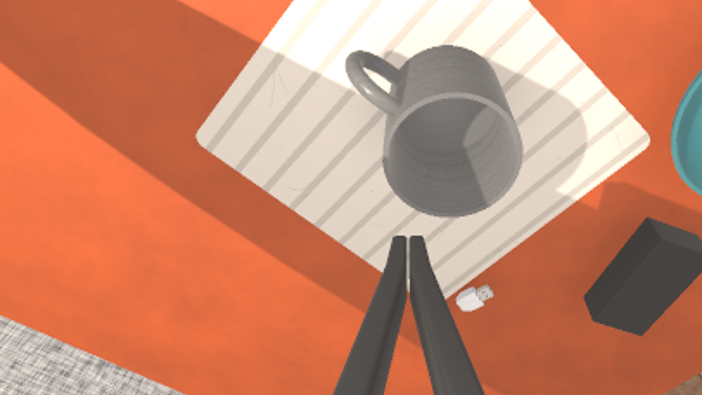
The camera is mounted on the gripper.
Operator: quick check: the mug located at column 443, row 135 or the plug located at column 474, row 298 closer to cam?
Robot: The mug.
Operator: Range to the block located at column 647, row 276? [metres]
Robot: 0.382 m.
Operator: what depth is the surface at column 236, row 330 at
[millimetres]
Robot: 505 mm.
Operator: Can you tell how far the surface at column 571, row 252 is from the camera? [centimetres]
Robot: 41.6 cm.
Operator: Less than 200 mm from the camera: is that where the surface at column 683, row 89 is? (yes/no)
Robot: No.
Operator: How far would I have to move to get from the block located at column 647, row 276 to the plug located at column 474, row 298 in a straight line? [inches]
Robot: 5.5 in.
